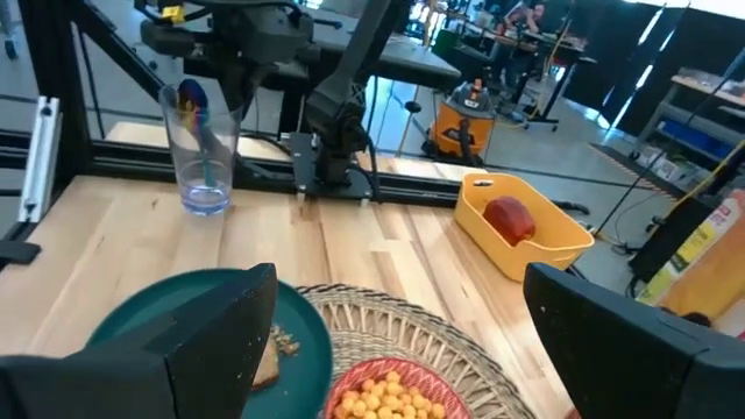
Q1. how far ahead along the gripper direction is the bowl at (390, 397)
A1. 13.3 cm.

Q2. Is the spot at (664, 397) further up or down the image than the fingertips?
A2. In the image, the spot at (664, 397) appears further down.

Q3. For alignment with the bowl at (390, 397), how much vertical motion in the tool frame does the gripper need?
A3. Nudge it 19.0 cm down.

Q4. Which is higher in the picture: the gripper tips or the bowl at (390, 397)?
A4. In the picture, the gripper tips appear higher than the bowl at (390, 397).

